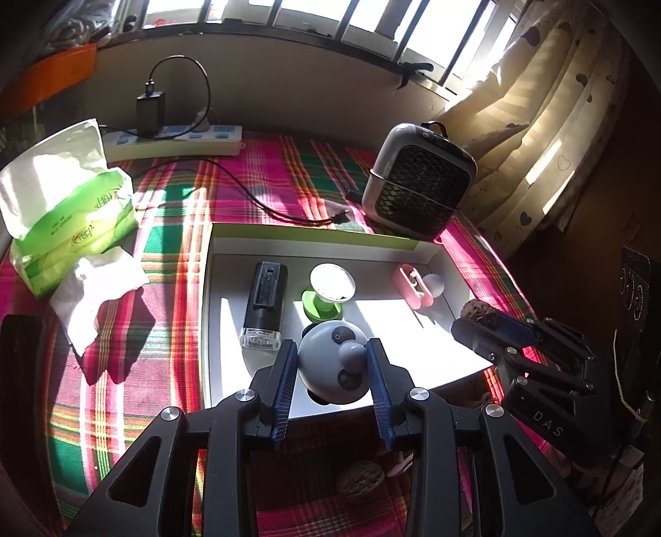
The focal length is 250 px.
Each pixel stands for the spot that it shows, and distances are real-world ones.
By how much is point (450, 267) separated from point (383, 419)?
0.222 meters

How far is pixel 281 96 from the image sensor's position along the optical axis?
406mm

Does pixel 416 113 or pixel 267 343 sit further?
pixel 416 113

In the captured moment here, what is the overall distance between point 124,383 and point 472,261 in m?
0.431

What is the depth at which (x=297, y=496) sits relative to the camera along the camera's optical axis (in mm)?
112

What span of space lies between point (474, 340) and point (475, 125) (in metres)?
0.584

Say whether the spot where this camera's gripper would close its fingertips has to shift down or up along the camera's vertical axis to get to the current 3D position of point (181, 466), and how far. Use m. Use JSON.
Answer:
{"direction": "down", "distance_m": 0.018}

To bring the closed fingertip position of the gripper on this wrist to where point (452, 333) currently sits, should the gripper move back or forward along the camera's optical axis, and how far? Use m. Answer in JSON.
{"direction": "forward", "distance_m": 0.029}

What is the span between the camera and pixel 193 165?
0.280m

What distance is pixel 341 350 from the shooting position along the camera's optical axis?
0.116 m

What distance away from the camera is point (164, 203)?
0.221 metres

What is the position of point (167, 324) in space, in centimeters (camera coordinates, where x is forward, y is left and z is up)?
(15.3, 11.6, -3.1)

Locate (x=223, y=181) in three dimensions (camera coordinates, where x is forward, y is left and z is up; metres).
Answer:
(0.274, 0.130, 0.122)

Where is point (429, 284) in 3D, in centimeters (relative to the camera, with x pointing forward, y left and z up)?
(24.0, -9.9, -0.3)

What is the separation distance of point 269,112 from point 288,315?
1.473 ft

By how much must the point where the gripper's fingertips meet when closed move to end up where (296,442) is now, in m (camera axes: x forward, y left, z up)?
(0.005, 0.021, -0.066)

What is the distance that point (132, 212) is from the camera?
17.5 cm

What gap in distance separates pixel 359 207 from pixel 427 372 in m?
0.222

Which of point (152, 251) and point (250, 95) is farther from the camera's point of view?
point (250, 95)

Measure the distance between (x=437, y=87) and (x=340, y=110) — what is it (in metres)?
0.256

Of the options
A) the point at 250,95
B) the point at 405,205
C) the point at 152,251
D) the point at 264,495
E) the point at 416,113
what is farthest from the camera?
the point at 416,113

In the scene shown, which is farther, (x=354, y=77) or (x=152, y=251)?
(x=354, y=77)

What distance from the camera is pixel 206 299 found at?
155 mm

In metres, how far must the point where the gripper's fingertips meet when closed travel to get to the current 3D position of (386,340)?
0.089

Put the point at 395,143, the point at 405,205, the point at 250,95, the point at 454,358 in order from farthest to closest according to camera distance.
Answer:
the point at 250,95 → the point at 405,205 → the point at 395,143 → the point at 454,358

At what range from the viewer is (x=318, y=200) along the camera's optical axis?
0.985ft

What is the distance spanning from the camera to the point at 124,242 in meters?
0.176
